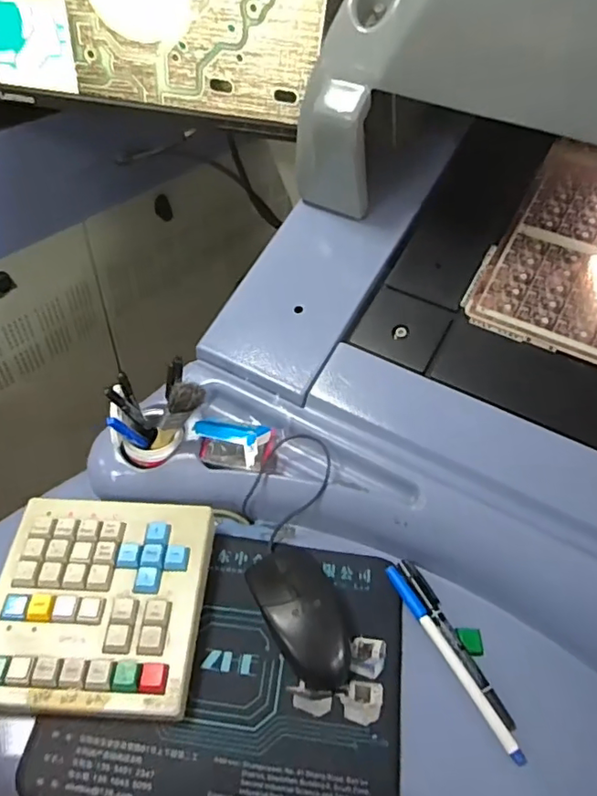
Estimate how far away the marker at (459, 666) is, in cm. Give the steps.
Edge pixels: (394, 566), (525, 763)
Physical span across the view ≈ 18.3 cm
Span in the image = √((525 - 394)² + (763 - 566)²) = 237 px
Focal length ≈ 560 px
Distance = focal length × physical span / span in the image = 560 × 18.3 / 237 = 43.2 cm
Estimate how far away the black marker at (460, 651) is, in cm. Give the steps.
Edge pixels: (401, 560), (515, 726)
Physical span across the view ≈ 16.1 cm
Span in the image = √((515 - 401)² + (726 - 560)²) = 201 px
Distance = focal length × physical span / span in the image = 560 × 16.1 / 201 = 44.9 cm
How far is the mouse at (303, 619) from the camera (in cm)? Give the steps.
Edge pixels: (271, 552), (344, 685)
Physical span across the view ≈ 11.8 cm
Span in the image = √((344 - 271)² + (685 - 552)²) = 152 px
Distance = focal length × physical span / span in the image = 560 × 11.8 / 152 = 43.5 cm
